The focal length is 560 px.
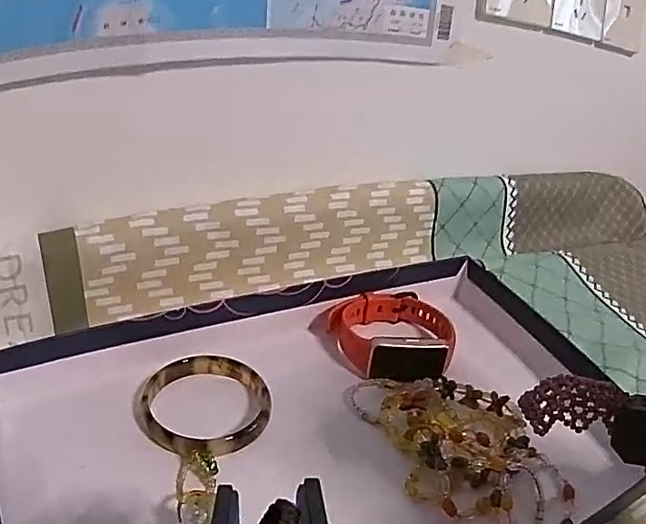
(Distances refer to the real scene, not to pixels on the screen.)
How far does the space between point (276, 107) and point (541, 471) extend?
0.273 meters

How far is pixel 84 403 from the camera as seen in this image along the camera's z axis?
0.802 feet

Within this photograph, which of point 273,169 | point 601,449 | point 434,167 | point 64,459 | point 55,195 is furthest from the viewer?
point 434,167

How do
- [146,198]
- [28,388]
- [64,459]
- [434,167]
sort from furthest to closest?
[434,167] > [146,198] > [28,388] > [64,459]

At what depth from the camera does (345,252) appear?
414 millimetres

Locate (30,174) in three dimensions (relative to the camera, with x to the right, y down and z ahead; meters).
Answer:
(-0.171, -0.058, 0.298)

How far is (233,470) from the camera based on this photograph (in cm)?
22.6

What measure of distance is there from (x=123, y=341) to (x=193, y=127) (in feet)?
0.484

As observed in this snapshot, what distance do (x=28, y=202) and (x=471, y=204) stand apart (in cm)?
34.0

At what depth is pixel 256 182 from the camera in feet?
1.245

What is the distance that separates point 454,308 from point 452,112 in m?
0.175

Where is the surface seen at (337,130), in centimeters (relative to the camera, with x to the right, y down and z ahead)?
(1.2, -9.5, 39.5)

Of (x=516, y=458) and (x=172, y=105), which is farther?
(x=172, y=105)

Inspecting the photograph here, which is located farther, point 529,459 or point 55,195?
point 55,195

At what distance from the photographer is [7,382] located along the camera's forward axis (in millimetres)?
236

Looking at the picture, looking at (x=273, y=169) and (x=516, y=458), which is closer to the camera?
(x=516, y=458)

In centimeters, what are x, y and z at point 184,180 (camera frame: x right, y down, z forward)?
(-8.8, -5.5, 35.3)

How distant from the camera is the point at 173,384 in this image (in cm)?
26.6

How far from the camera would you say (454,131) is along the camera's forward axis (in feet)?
1.476

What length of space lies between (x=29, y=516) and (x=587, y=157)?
0.593 metres

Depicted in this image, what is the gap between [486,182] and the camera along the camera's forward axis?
18.53 inches

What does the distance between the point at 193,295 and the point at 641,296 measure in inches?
14.18

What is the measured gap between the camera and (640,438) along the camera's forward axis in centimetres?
14.8
